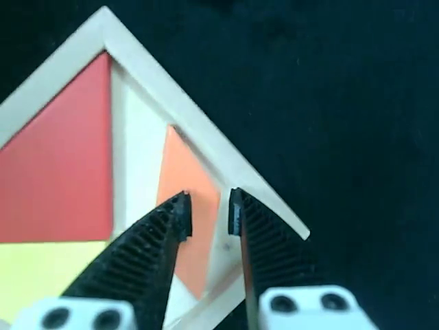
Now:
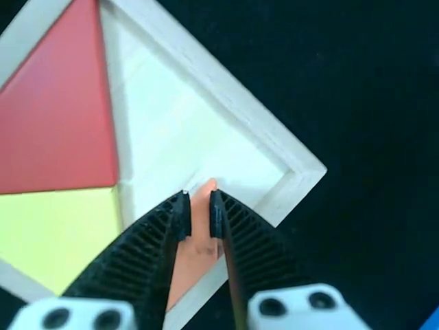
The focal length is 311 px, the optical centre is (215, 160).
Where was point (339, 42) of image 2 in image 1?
[320, 120]
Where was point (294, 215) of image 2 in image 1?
hidden
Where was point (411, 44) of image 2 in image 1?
[383, 125]
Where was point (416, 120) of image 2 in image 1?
[384, 190]
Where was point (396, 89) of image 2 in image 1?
[368, 162]
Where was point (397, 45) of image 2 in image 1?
[371, 125]
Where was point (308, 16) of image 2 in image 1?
[294, 96]
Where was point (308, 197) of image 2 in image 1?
hidden
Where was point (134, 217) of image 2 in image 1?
hidden
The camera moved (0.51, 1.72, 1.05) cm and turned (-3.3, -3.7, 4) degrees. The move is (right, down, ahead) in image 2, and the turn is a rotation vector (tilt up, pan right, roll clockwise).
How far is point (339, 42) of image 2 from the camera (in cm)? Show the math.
Match in image 1: (320, 120)
Lens distortion: small
Corrected for the turn = (320, 120) rotated by (3.3, 3.7, -4) degrees = (340, 92)
Shift in y = 92 - 42 = 50 px
Pixels from centre = 92 - 160 = -68 px
Depth = (focal length * move down - pixels from centre * move ahead) / shift = (311 * 1.72 - (-68) * 1.05) / 50 = (534.92 - (-71.4)) / 50 = 606.32 / 50 = 12.1 cm
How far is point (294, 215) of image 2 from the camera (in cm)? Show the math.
Match in image 1: hidden, so can't triangulate
Estimated depth ≈ 13.9 cm
